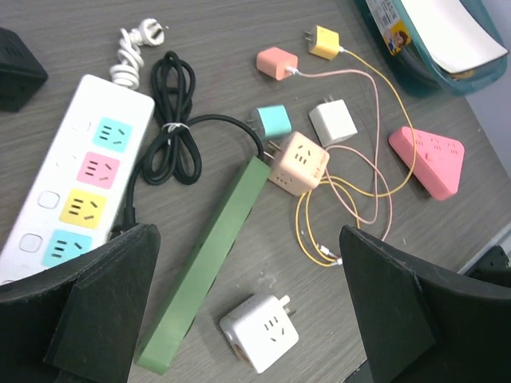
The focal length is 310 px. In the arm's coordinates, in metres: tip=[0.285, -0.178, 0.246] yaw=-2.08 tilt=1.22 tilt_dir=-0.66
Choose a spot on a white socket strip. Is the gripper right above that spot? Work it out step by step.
White socket strip: pixel (66, 219)
Going straight down, the gripper lands at: (176, 267)
Error right in the image ≈ -0.111 m
Error up in the image ≈ 0.039 m
Image right, in the arm's axes = (cos(yaw), sin(yaw)) = (cos(-2.08), sin(-2.08)) = (-0.487, -0.873)
Image up, in the arm's axes = (-sin(yaw), cos(yaw)) = (0.873, -0.487)
Move = error right × image right + error up × image up = -0.111 × (-0.487, -0.873) + 0.039 × (0.873, -0.487) = (0.088, 0.078) m
Goal = tip + move = (0.285, -0.178) + (0.088, 0.078) = (0.373, -0.100) m
Distance to move = √(0.088² + 0.078²) = 0.118 m
Lined up (within 0.02 m)? 0.118 ≥ 0.02, so no
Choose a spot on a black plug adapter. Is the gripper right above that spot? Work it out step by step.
Black plug adapter: pixel (21, 73)
Going straight down, the gripper lands at: (176, 267)
Error right in the image ≈ -0.164 m
Error up in the image ≈ 0.166 m
Image right, in the arm's axes = (cos(yaw), sin(yaw)) = (cos(-2.08), sin(-2.08)) = (-0.487, -0.873)
Image up, in the arm's axes = (-sin(yaw), cos(yaw)) = (0.873, -0.487)
Move = error right × image right + error up × image up = -0.164 × (-0.487, -0.873) + 0.166 × (0.873, -0.487) = (0.225, 0.062) m
Goal = tip + move = (0.285, -0.178) + (0.225, 0.062) = (0.510, -0.116) m
Distance to move = √(0.225² + 0.062²) = 0.233 m
Lined up (within 0.02 m)? 0.233 ≥ 0.02, so no
